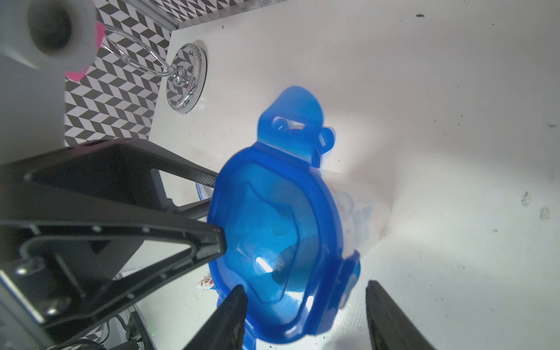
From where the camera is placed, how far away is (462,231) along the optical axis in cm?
16.4

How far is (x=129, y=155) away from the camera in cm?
13.1

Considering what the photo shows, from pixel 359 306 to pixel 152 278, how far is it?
7.32 inches

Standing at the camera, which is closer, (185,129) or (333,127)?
(333,127)

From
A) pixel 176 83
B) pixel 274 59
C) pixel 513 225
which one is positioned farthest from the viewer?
pixel 176 83

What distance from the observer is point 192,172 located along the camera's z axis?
13.8cm

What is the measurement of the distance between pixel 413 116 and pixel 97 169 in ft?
0.838

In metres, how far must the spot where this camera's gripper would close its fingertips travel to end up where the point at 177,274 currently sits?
0.064

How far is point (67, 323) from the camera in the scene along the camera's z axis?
9.6 centimetres

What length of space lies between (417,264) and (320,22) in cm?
30.3

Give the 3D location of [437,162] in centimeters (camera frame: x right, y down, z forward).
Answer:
(13.0, -1.8, 17.9)

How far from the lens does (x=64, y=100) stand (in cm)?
47.2

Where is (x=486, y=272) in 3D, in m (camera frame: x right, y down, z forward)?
(0.150, 0.066, 0.154)

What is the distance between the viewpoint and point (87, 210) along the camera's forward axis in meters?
0.083

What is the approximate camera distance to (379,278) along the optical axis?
19.4cm

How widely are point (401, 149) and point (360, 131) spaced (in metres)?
0.047

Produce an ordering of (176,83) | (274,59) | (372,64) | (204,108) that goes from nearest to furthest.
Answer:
1. (372,64)
2. (274,59)
3. (204,108)
4. (176,83)

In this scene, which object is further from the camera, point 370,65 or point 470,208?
point 370,65

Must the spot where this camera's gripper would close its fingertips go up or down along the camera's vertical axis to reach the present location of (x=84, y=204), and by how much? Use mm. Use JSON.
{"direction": "up", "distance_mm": 42}

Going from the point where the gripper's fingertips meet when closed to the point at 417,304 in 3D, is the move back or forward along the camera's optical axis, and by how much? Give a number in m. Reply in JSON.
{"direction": "forward", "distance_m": 0.080}

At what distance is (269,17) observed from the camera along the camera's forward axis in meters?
0.331

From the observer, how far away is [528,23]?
158mm

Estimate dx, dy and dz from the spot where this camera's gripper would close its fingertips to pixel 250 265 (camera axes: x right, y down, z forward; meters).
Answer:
(-0.024, -0.010, 0.007)

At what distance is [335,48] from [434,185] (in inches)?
7.68

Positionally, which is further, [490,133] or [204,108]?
[204,108]

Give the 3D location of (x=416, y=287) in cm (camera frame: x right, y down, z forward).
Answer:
(10.9, 8.8, 17.7)

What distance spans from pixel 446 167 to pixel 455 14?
0.455 ft
